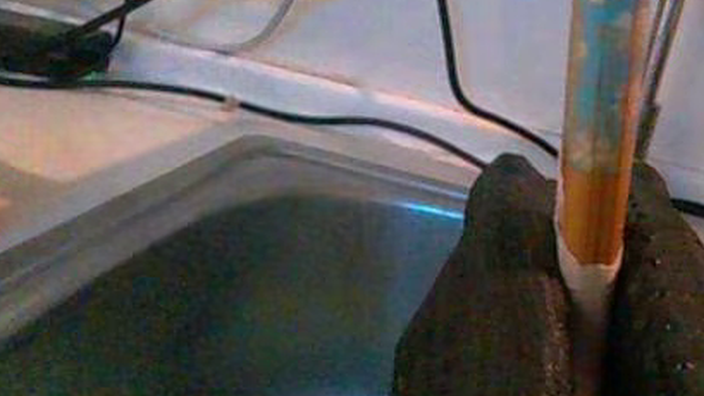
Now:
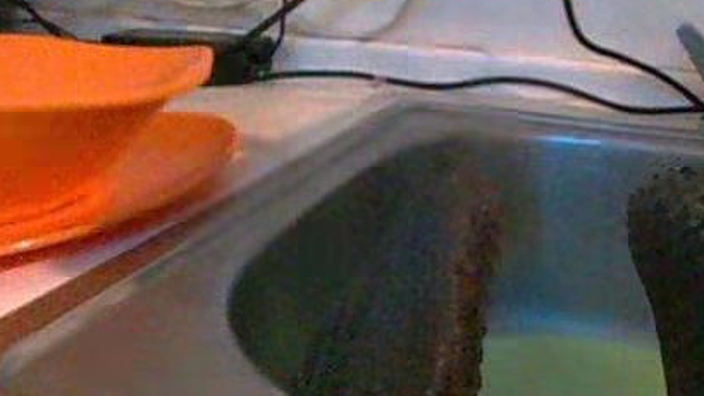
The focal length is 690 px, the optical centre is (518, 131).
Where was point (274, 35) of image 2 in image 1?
[112, 33]
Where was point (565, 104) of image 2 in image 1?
[435, 158]
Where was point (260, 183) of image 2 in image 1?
[8, 248]
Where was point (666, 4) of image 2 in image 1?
[560, 67]
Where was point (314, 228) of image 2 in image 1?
[65, 319]
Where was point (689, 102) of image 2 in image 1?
hidden
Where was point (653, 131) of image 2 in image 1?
hidden
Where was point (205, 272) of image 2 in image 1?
out of view
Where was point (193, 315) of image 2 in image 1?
out of view
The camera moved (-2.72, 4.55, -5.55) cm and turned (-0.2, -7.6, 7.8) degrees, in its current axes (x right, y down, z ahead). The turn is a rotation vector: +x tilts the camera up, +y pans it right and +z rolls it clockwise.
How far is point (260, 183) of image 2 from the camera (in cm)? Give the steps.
In image 1: (8, 248)
Lens distortion: small
Corrected for the turn = (8, 248) rotated by (0.2, 7.6, -7.8) degrees = (156, 293)
Parallax in y = 293 - 183 = 110 px
Pixels from centre = 293 - 131 = 162 px
Depth = (focal length * move down - pixels from centre * move ahead) / parallax = (690 * 4.55 - 162 * (-5.55)) / 110 = (3139.5 - (-899.1)) / 110 = 4038.6 / 110 = 36.7 cm
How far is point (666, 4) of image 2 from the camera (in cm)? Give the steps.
In image 1: (560, 67)
Lens distortion: small
Corrected for the turn = (560, 67) rotated by (0.2, 7.6, -7.8) degrees = (643, 52)
Parallax in y = 52 - 4 = 48 px
Pixels from centre = 52 - 131 = -79 px
Depth = (focal length * move down - pixels from centre * move ahead) / parallax = (690 * 4.55 - (-79) * (-5.55)) / 48 = (3139.5 - 438.45) / 48 = 2701.05 / 48 = 56.3 cm
